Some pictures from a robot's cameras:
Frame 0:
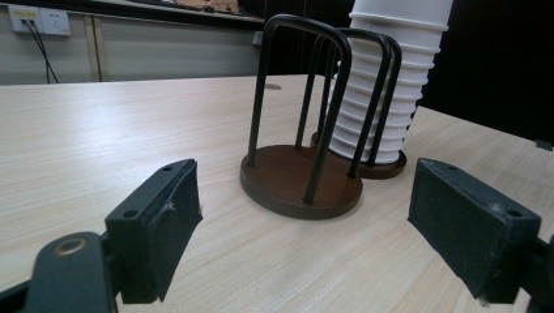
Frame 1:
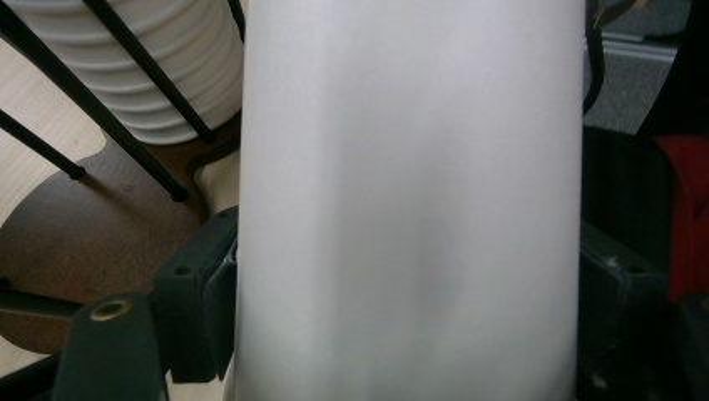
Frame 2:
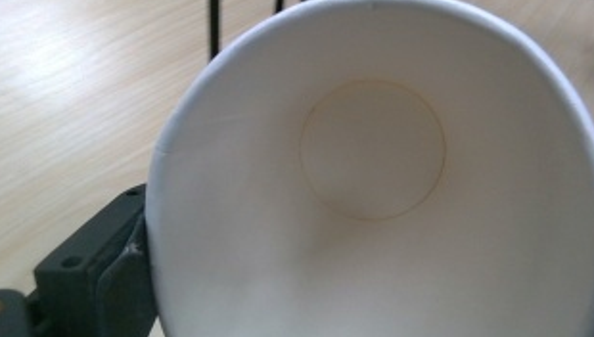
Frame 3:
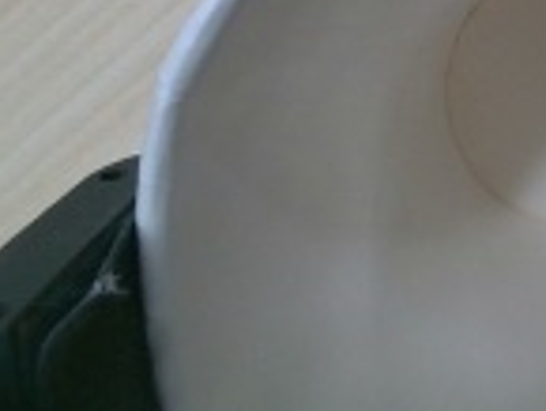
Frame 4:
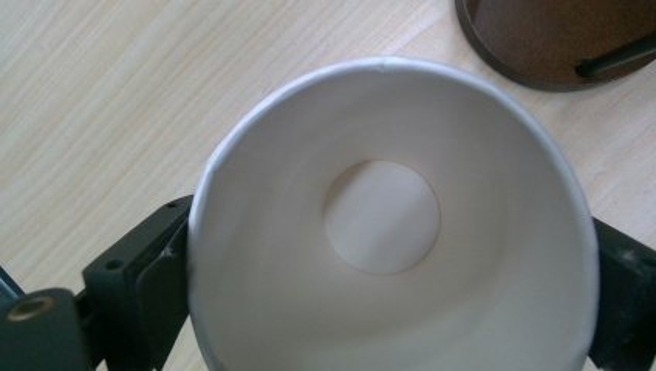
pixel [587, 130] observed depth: 168 millimeters
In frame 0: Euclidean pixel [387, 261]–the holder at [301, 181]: 86 millimeters
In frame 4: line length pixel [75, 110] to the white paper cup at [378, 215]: 186 millimeters
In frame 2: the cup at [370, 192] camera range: 115 millimeters
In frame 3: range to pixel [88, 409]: 73 millimeters
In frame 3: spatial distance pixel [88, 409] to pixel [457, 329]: 48 millimeters
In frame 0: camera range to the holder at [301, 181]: 234 millimeters
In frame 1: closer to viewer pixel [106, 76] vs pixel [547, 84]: pixel [547, 84]
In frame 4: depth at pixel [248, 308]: 82 millimeters
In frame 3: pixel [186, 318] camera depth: 81 millimeters
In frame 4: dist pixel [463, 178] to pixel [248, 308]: 72 millimeters
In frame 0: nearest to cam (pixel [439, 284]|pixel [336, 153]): pixel [439, 284]
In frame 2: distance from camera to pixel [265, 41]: 71 millimeters
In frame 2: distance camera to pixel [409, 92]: 102 millimeters
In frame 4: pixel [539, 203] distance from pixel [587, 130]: 134 millimeters
